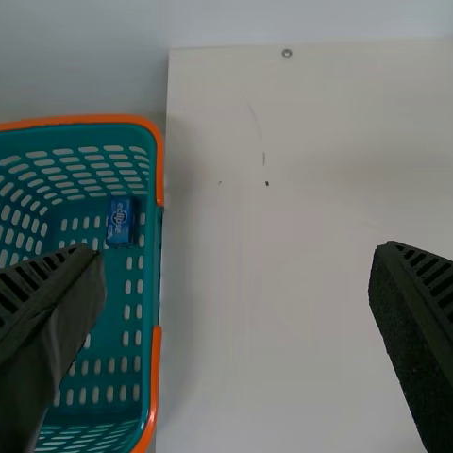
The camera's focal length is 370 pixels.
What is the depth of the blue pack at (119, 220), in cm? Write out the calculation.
True size ≈ 7.8 cm
Opposite edges: (118, 246), (121, 197)
Size in the image = √((121 − 118)² + (246 − 197)²) = 49 px
Depth = focal length × true size ÷ size in the image = 370 × 7.8 ÷ 49 = 58.9 cm
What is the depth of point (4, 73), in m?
0.54
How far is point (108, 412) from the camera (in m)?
0.49
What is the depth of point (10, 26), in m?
0.48
